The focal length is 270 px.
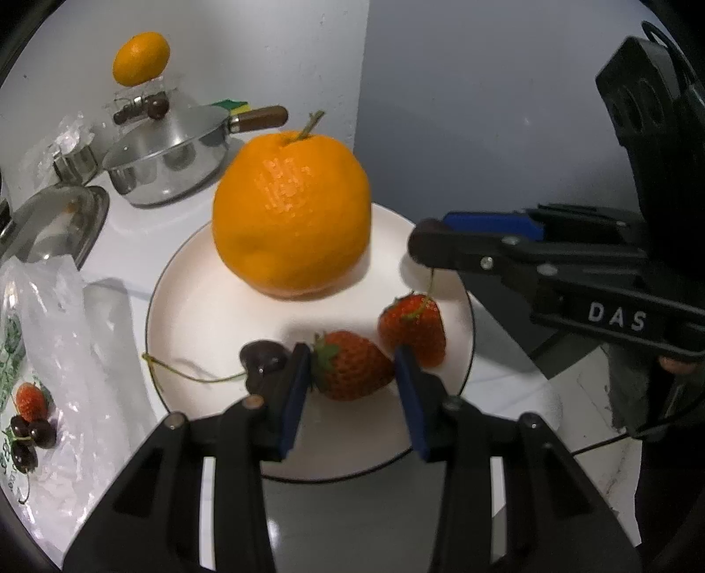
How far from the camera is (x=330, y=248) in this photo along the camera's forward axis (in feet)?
0.40

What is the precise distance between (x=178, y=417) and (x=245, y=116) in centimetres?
30.7

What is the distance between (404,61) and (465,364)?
1.290 ft

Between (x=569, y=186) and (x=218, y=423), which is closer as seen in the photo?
(x=218, y=423)

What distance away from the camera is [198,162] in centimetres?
22.1

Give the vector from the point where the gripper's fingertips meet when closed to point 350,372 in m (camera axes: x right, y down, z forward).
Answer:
(0.000, 0.000, -0.027)

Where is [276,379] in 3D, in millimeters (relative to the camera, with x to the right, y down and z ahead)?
(-28, 35, 93)

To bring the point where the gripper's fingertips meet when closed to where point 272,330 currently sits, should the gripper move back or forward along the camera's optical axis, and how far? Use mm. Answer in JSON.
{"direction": "forward", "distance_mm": 22}

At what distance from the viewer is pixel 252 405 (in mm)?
75

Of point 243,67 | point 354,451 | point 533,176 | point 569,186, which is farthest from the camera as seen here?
point 243,67

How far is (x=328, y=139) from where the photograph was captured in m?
0.13

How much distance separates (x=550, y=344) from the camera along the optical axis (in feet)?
1.00

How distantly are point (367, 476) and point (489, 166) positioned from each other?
33.9cm

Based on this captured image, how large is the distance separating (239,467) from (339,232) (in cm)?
10.0

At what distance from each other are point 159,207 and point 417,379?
0.29 meters

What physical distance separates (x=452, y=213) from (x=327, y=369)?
11.1 centimetres

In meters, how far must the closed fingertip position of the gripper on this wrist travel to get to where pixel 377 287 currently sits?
0.06

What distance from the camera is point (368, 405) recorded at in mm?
129

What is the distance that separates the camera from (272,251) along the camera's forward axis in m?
0.12

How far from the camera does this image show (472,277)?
15.49 inches

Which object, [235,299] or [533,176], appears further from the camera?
[533,176]

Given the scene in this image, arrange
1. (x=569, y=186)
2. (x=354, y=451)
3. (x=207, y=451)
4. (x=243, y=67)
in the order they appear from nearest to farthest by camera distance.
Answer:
(x=207, y=451)
(x=354, y=451)
(x=569, y=186)
(x=243, y=67)

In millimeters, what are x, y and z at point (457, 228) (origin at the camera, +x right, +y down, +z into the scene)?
(61, -33, 145)

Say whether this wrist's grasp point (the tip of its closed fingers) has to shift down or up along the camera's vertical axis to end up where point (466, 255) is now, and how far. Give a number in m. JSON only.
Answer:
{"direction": "up", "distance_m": 0.047}

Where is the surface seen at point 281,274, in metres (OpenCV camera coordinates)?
(-0.033, -0.005, 0.125)

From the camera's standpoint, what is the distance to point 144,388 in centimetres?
12.4
